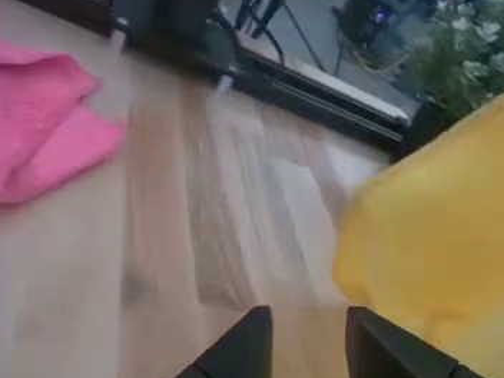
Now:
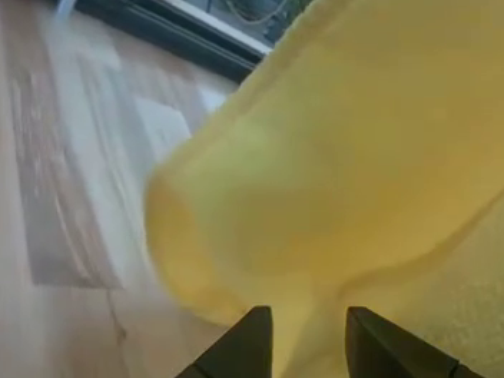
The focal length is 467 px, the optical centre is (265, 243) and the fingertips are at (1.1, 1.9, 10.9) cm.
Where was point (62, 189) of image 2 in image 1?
[219, 234]
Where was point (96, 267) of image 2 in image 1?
[241, 293]
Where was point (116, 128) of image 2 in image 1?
[259, 184]
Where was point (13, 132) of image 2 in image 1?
[187, 190]
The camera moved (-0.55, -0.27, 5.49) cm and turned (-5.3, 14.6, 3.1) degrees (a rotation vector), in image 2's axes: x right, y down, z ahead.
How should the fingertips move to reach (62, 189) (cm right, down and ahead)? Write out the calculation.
In image 1: (219, 234)
Lens distortion: small
Corrected for the turn = (219, 234) rotated by (5.3, -14.6, -3.1) degrees = (91, 195)
Disparity in x = 91 − 62 = 29 px
Pixels from centre = 91 − 265 = -174 px
Depth = (focal length × move right − pixels from centre × move ahead) / disparity = (467 × (-0.55) − (-174) × 5.49) / 29 = (-256.85 − (-955.26)) / 29 = 698.41 / 29 = 24.1 cm
Right of the camera = (x − centre x) × depth / focal length = (62 − 265) × 24.1 / 467 = -10.5 cm
Down from the camera = (y − centre y) × depth / focal length = (189 − 243) × 24.1 / 467 = -2.8 cm
Offset = (right, down, depth) − fingertips = (-10.5, -2.8, 24.1) − (1.1, 1.9, 10.9) = (-11.6, -4.7, 13.2) cm
Between the fingers? no
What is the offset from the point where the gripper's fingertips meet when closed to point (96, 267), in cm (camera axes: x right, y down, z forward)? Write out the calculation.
In image 1: (241, 293)
Lens distortion: small
Corrected for the turn = (241, 293) rotated by (5.3, -14.6, -3.1) degrees = (120, 255)
Disparity in x = 120 − 96 = 24 px
Pixels from centre = 120 − 265 = -145 px
Depth = (focal length × move right − pixels from centre × move ahead) / disparity = (467 × (-0.55) − (-145) × 5.49) / 24 = (-256.85 − (-796.05)) / 24 = 539.2 / 24 = 22.5 cm
Right of the camera = (x − centre x) × depth / focal length = (96 − 265) × 22.5 / 467 = -8.1 cm
Down from the camera = (y − centre y) × depth / focal length = (267 − 243) × 22.5 / 467 = 1.2 cm
Offset = (right, down, depth) − fingertips = (-8.1, 1.2, 22.5) − (1.1, 1.9, 10.9) = (-9.2, -0.7, 11.6) cm
Between the fingers? no
